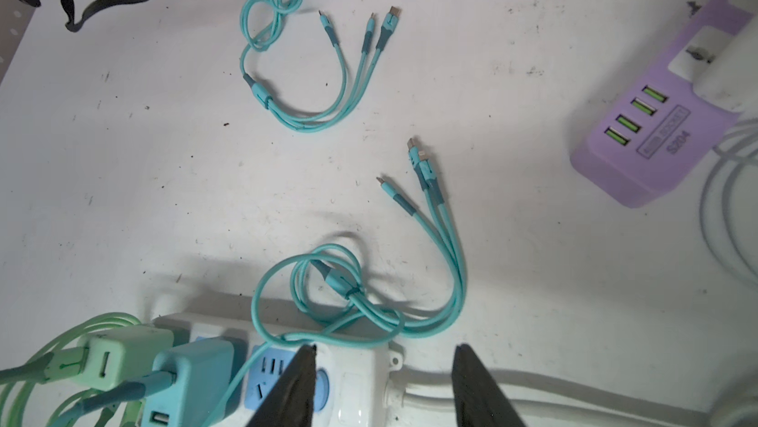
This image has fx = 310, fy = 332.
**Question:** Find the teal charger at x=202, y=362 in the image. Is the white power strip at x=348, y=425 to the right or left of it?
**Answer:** Right

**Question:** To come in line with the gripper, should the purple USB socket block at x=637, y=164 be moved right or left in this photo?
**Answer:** Left

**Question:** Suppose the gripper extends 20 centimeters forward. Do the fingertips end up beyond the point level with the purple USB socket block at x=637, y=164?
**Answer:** Yes

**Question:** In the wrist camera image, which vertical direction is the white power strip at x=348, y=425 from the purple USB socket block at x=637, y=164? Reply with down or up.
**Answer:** Down

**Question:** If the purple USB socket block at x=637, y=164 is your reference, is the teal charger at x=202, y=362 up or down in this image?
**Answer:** Down

